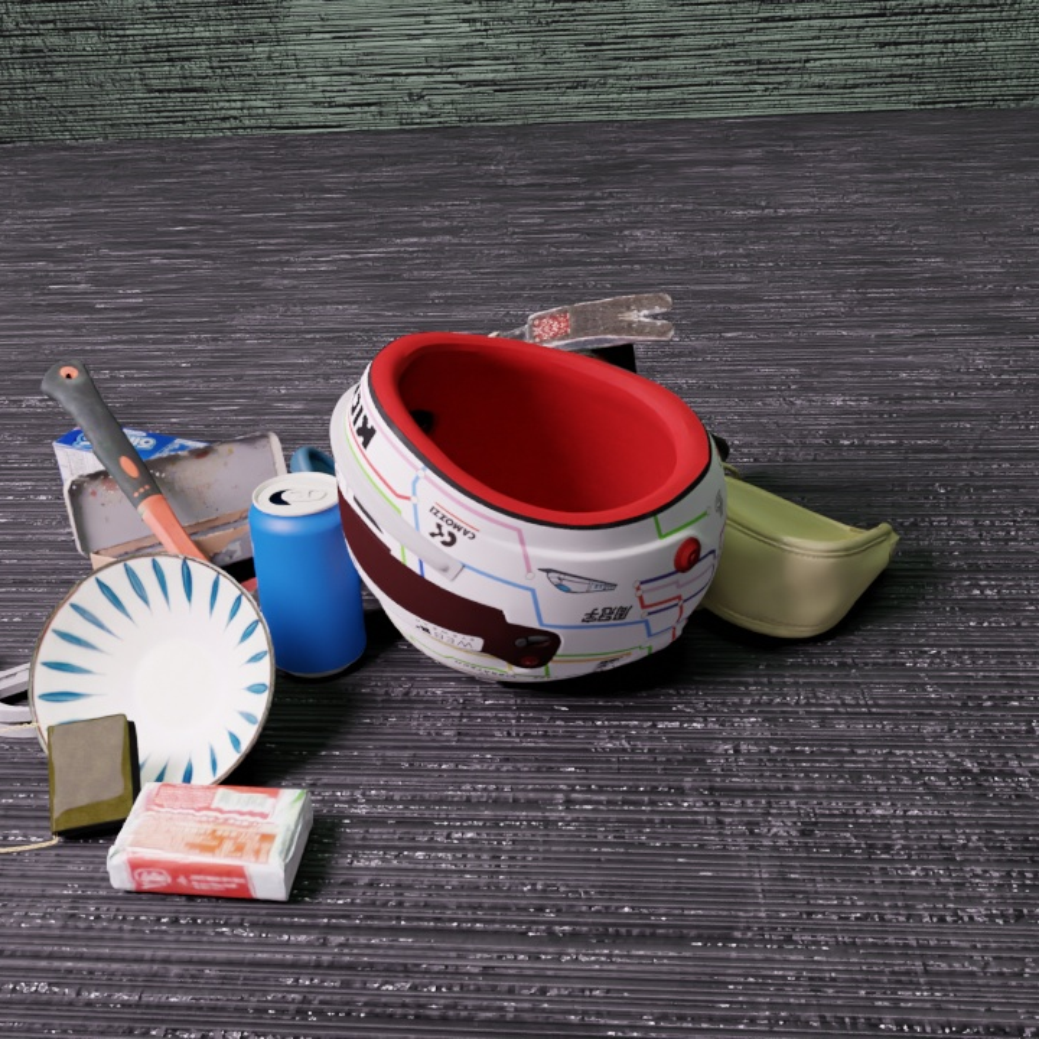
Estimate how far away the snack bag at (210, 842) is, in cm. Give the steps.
Opposite edges: (116, 836), (305, 848)
Actual size: about 12.0 cm
Size in the image = sqrt((305 - 116)^2 + (848 - 836)^2) = 189 px
Focal length: about 1320 px
Depth = focal length * actual size / size in the image = 1320 * 12.0 / 189 = 83.8 cm
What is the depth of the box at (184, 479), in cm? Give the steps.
Opposite edges: (68, 520), (286, 466)
Actual size: about 19.8 cm
Size in the image = sqrt((286 - 68)^2 + (520 - 466)^2) = 225 px
Depth = focal length * actual size / size in the image = 1320 * 19.8 / 225 = 116.2 cm
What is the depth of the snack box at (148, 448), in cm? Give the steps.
Opposite edges: (61, 482), (206, 443)
Actual size: about 14.9 cm
Size in the image = sqrt((206 - 61)^2 + (482 - 443)^2) = 150 px
Depth = focal length * actual size / size in the image = 1320 * 14.9 / 150 = 131.1 cm
